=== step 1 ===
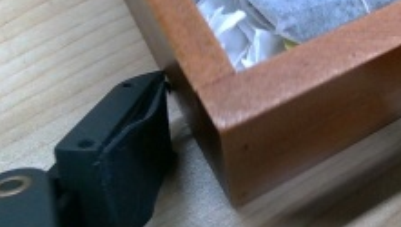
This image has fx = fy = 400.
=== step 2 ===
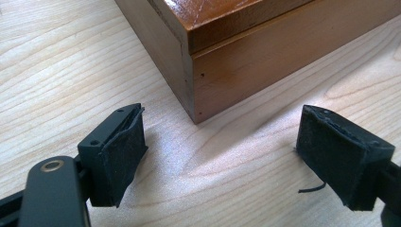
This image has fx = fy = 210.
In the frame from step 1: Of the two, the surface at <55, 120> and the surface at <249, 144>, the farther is the surface at <55, 120>.
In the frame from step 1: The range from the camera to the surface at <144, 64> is 12.0 centimeters.
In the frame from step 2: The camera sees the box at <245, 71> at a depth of 9.0 centimeters.
